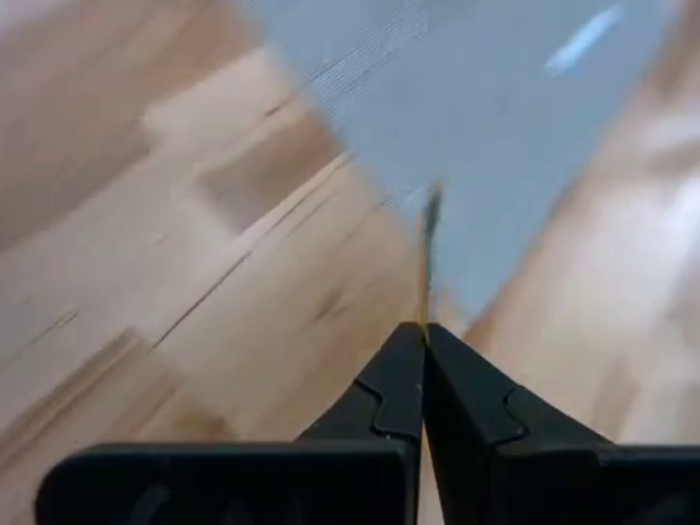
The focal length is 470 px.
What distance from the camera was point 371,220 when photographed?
0.169m

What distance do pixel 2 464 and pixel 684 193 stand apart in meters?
0.389

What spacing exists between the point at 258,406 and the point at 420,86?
0.448 feet

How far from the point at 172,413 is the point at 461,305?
0.112 metres

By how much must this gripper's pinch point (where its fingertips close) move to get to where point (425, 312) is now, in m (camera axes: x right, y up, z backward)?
(0.010, 0.001, -0.069)

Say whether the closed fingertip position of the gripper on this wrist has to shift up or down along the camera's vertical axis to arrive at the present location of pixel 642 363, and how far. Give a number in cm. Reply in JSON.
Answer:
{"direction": "down", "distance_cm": 3.8}

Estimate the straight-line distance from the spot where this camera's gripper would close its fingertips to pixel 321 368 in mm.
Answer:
53

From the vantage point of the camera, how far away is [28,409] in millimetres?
112

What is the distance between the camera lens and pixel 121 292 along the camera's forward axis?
0.125m

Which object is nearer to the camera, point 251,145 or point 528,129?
point 251,145

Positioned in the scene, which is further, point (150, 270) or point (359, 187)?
point (359, 187)

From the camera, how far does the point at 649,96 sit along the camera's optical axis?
12.07 inches

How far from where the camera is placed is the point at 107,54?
0.130m

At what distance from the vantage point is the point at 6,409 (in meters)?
0.110

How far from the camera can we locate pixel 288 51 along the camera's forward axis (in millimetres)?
160

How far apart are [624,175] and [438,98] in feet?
0.498

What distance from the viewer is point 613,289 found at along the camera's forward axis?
25.1 centimetres

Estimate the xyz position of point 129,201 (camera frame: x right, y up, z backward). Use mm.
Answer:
(-58, 16, -129)

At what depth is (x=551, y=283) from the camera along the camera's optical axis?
0.222m

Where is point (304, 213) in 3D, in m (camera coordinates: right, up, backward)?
(-0.015, 0.016, -0.156)

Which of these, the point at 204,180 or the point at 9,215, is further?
the point at 204,180

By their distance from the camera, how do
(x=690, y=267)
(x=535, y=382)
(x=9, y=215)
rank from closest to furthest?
(x=9, y=215) → (x=535, y=382) → (x=690, y=267)

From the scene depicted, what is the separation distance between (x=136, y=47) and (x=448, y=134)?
118mm

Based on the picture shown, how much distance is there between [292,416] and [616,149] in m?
0.247

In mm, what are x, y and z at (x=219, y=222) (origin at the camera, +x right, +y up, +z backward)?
(-38, 12, -141)

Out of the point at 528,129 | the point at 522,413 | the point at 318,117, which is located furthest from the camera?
the point at 528,129

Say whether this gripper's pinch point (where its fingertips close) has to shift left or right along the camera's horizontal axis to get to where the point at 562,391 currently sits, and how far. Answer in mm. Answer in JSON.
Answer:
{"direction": "right", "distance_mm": 82}
